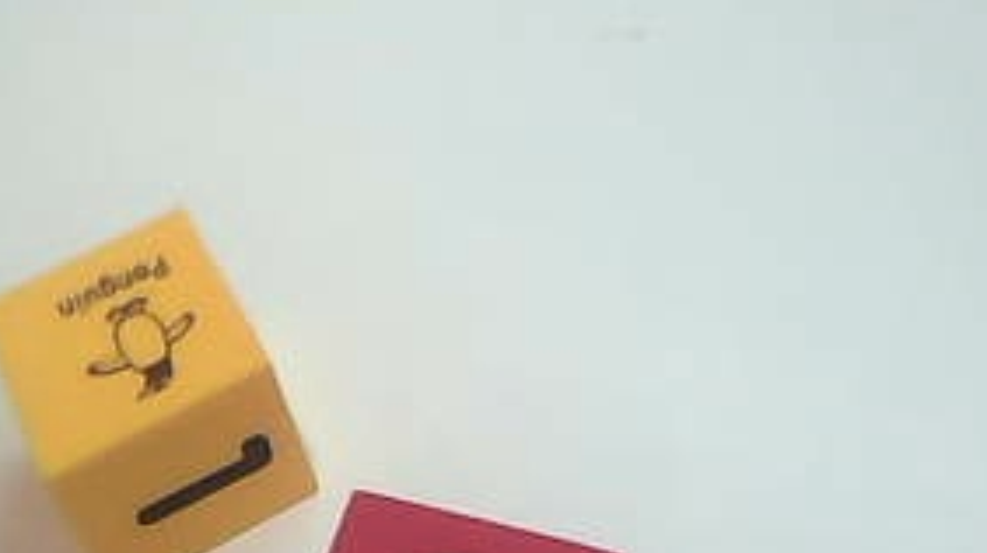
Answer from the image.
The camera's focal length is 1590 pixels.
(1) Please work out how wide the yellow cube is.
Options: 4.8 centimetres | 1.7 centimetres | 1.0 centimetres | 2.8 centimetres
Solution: 4.8 centimetres
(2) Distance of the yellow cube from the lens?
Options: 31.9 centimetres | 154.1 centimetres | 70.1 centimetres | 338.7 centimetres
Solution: 31.9 centimetres
